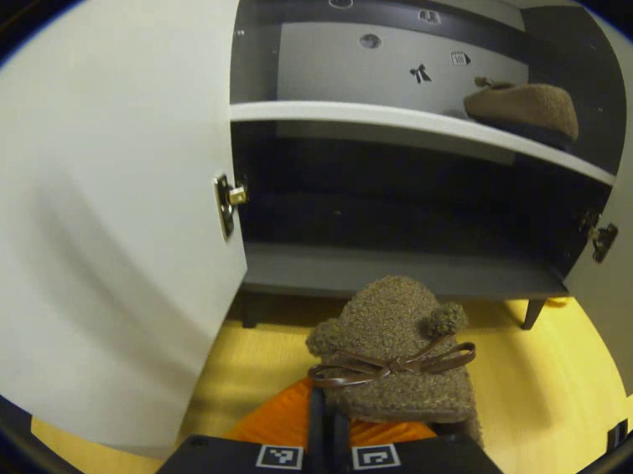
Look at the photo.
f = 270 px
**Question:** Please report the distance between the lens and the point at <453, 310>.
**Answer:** 12 cm

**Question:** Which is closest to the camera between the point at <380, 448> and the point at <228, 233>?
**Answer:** the point at <380, 448>

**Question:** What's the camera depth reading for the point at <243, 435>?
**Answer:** 7 cm

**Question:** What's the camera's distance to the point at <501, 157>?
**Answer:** 45 cm

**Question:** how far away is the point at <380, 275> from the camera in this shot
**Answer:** 31 cm

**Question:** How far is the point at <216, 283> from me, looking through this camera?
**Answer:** 23 cm

